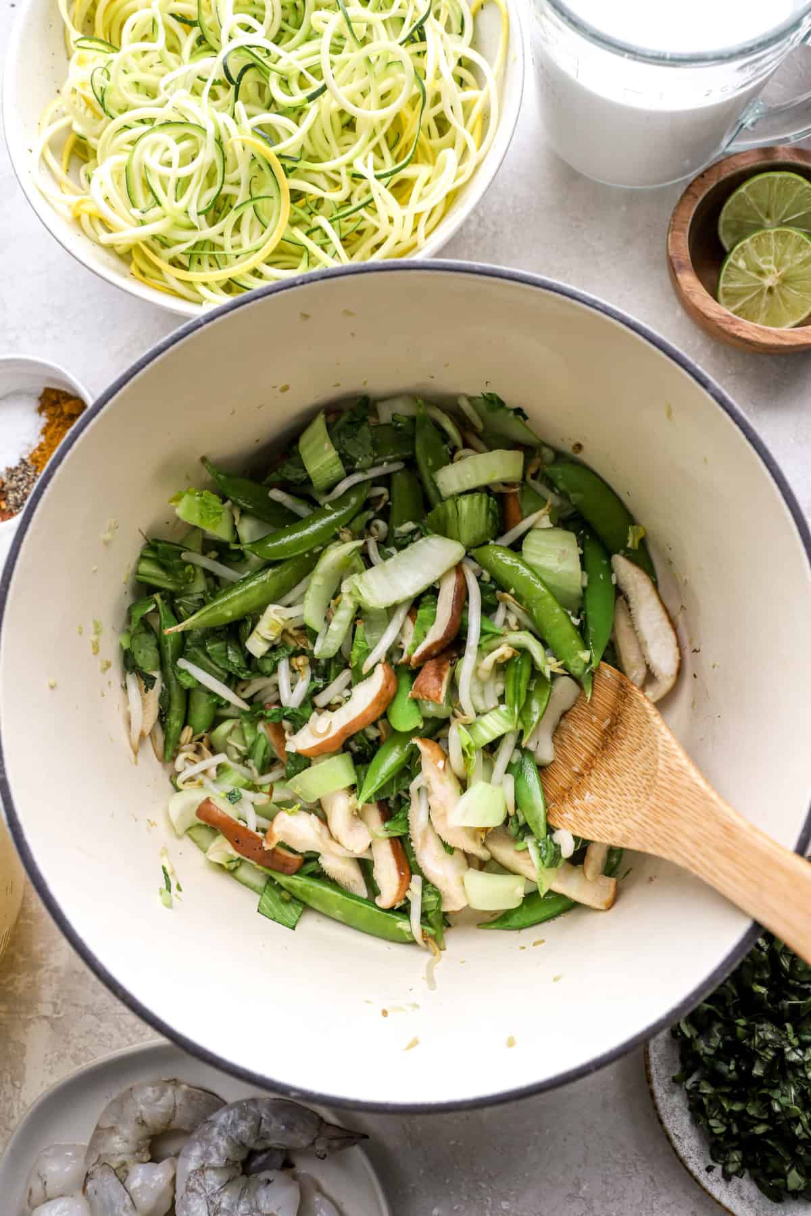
The width of the green vegetable mixture located at column 384, row 665 is 6.4 inches.
The real-world length of the sliced shiitake mushroom located at column 649, row 626 comes to approximately 1.8 inches.
From the viewpoint of this photo, the raw shrimp located at column 146, row 1121 is 19.0 inches away.
